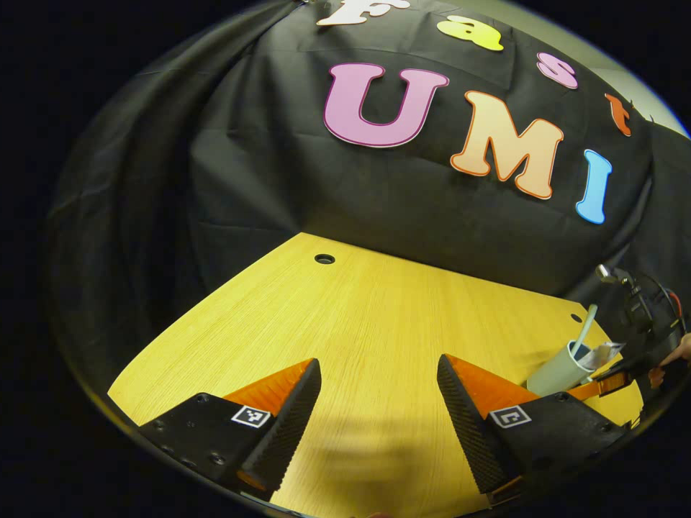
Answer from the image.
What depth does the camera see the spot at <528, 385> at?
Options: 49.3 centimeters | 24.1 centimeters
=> 24.1 centimeters
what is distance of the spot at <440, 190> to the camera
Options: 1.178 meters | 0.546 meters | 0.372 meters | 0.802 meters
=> 0.546 meters
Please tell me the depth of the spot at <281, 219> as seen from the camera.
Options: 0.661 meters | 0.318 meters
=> 0.661 meters
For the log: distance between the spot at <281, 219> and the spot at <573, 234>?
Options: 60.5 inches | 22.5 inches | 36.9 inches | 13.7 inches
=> 36.9 inches
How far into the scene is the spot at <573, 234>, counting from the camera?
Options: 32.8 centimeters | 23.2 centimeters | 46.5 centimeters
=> 46.5 centimeters
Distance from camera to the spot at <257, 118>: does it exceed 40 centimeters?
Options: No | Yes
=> Yes
